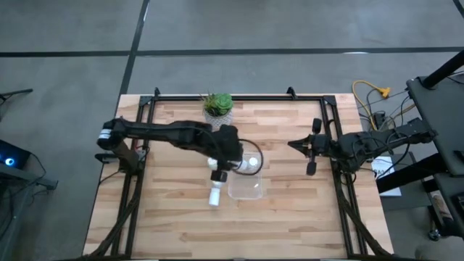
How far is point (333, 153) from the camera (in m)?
0.726
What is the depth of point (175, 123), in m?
0.627
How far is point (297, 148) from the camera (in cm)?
77.4
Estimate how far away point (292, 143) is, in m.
0.782
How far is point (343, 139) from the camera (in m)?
0.657
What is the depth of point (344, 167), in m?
0.919
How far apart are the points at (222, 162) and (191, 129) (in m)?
0.181
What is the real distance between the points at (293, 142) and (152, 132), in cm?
45.4
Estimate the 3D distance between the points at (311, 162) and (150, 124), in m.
0.497
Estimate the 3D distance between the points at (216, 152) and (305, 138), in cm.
30.2
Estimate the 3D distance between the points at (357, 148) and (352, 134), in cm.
4.2
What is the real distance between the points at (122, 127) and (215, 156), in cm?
27.4
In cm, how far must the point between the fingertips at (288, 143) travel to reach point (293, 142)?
2.1
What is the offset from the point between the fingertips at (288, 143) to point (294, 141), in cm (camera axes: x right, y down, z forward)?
1.9, -0.6, -1.4
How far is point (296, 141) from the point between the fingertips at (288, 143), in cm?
2.9
